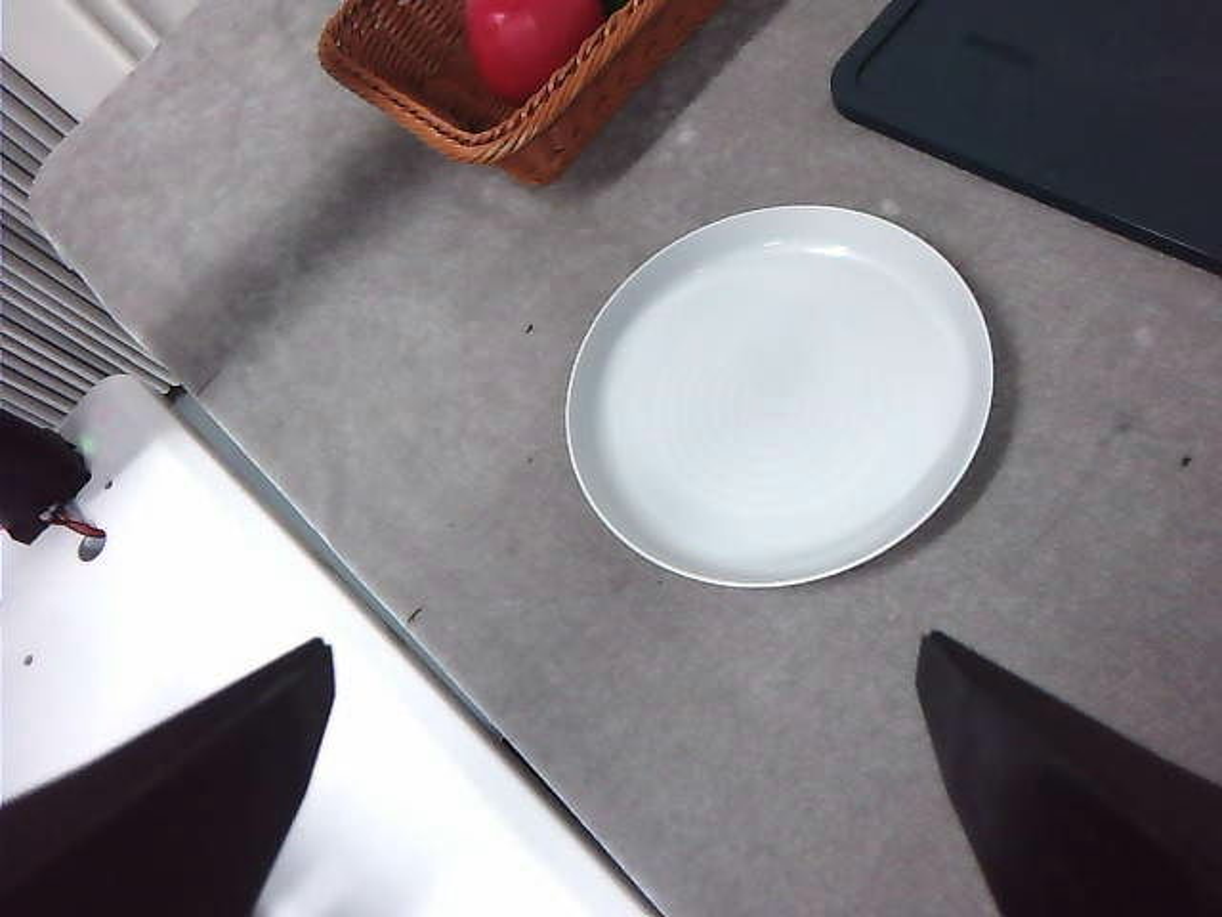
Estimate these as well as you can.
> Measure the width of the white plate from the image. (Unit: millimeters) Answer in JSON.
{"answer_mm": 184}
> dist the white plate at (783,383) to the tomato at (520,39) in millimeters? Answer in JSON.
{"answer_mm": 228}
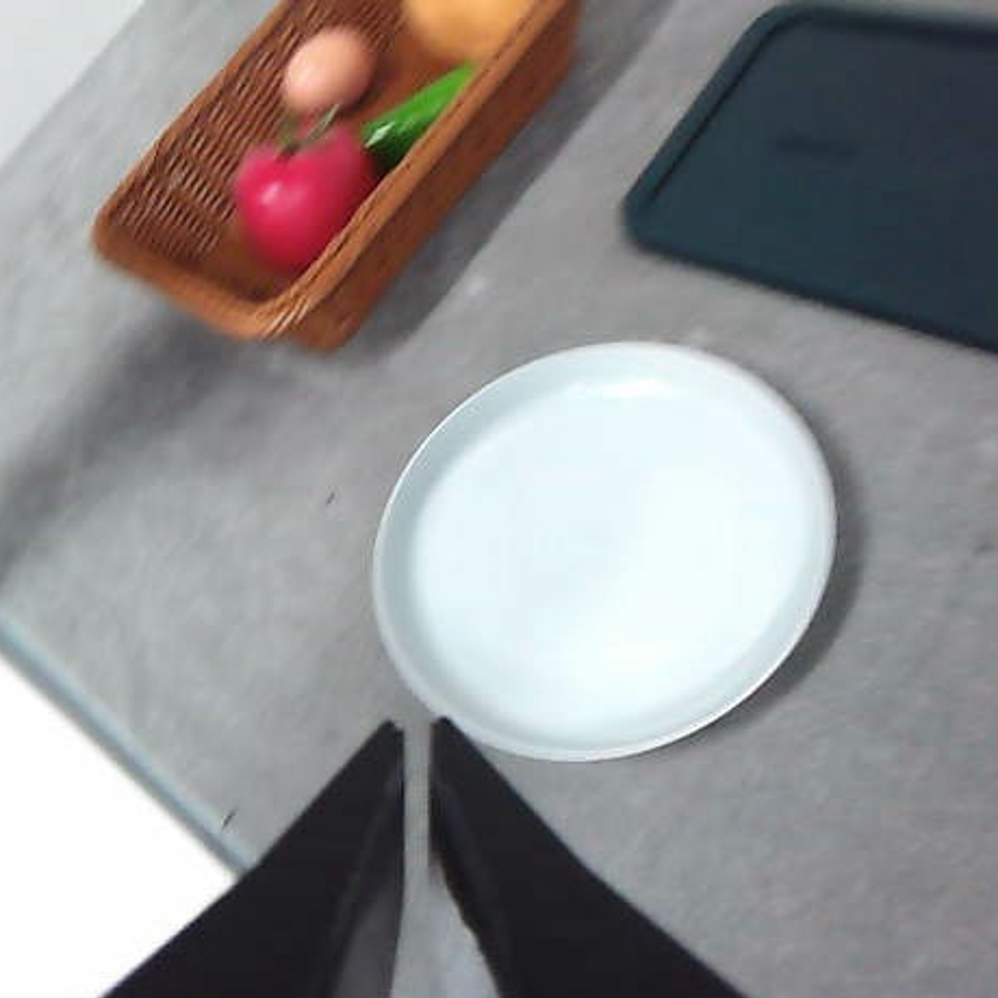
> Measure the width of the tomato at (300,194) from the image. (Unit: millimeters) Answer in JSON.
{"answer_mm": 78}
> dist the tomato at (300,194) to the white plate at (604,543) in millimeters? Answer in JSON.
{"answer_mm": 232}
